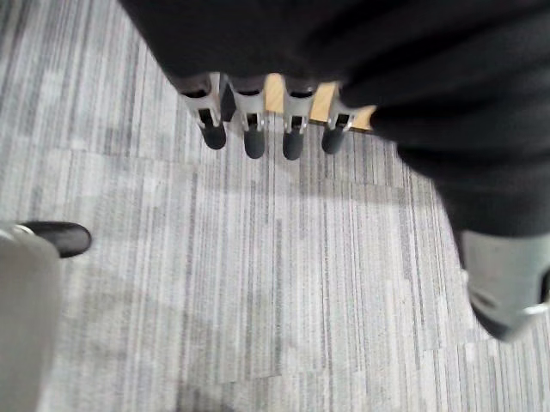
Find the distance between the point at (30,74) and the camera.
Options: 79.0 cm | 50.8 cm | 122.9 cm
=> 50.8 cm
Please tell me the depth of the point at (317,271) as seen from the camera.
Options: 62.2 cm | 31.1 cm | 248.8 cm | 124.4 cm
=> 62.2 cm
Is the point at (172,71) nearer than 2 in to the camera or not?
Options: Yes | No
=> No
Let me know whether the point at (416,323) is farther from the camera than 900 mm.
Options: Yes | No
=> No
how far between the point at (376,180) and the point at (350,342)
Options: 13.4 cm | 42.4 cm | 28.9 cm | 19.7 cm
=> 42.4 cm
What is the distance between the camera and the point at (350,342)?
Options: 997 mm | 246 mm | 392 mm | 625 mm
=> 625 mm
